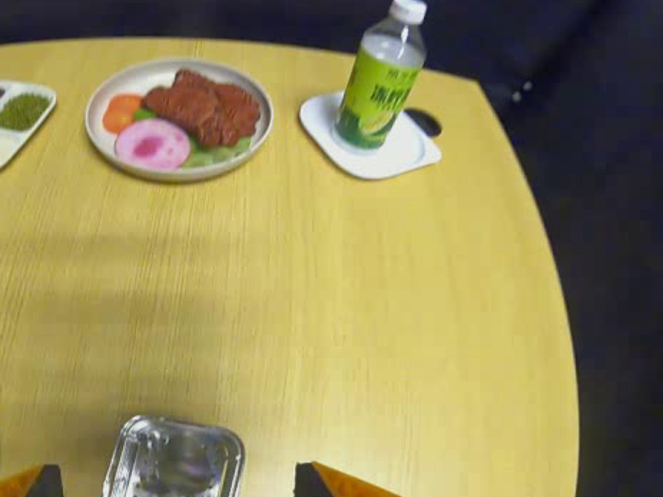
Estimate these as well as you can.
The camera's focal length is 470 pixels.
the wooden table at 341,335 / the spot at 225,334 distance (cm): 9.7
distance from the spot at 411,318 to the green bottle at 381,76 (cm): 24.3
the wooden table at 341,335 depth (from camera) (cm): 38.7
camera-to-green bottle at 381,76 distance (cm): 39.4
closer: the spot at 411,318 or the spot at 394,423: spot at 394,423
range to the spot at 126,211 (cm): 41.1
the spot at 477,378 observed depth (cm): 39.4
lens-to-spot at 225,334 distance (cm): 36.6
